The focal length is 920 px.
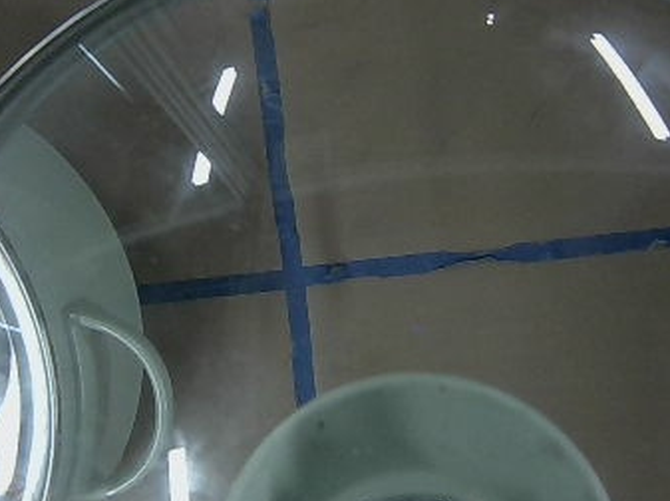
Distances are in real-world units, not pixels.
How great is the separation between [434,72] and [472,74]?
1.7 cm

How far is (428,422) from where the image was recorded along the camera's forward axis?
154 mm

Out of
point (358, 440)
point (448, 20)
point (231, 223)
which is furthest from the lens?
point (231, 223)

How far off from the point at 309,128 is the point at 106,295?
4.75 inches

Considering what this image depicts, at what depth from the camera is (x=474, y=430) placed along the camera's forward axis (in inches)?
6.07

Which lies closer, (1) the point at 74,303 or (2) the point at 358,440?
(2) the point at 358,440

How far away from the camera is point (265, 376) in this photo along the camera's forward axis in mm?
452

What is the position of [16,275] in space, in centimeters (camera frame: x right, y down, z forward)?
(-11.4, 0.9, 33.1)

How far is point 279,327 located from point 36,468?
14.1 centimetres

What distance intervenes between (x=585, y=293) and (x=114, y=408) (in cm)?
22.5

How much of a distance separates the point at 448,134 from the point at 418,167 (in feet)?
0.070

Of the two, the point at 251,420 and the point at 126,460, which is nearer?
the point at 126,460

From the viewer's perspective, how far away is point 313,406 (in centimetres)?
15.7

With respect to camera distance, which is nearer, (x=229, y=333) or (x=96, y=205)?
(x=96, y=205)

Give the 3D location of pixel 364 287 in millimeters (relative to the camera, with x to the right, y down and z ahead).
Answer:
(14, 18, 445)

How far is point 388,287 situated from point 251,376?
0.081 metres

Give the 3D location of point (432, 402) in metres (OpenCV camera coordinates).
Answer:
(0.017, 0.026, 0.156)

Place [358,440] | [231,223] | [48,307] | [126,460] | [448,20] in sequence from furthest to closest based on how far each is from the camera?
[231,223]
[448,20]
[126,460]
[48,307]
[358,440]

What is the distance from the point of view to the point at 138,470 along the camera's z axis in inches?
14.58

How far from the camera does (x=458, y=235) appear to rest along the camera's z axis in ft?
1.443

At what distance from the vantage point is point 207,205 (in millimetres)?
441

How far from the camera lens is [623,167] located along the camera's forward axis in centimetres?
43.1

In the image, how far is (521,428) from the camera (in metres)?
0.156
